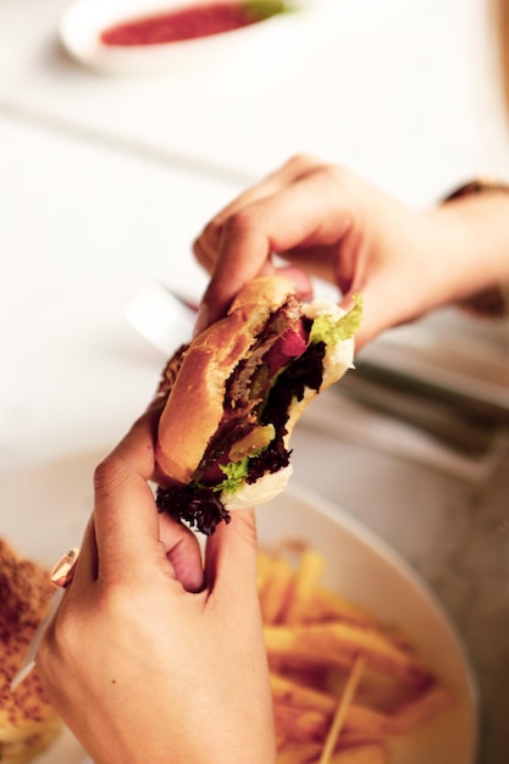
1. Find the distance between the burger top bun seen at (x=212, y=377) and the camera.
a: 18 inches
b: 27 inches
a
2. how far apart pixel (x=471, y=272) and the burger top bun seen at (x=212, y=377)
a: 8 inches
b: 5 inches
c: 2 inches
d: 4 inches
a
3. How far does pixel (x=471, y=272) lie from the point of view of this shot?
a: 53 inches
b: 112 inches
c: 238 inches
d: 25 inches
d
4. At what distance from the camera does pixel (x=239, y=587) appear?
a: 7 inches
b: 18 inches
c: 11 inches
b
